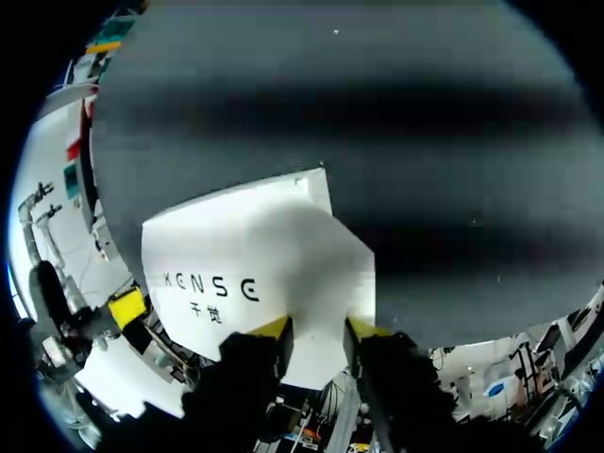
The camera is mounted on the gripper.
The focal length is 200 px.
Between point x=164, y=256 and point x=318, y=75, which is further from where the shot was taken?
point x=164, y=256
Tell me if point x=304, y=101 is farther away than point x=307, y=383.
no
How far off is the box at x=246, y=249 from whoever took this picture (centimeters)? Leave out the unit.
12.1
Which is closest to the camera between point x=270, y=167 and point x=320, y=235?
point x=320, y=235
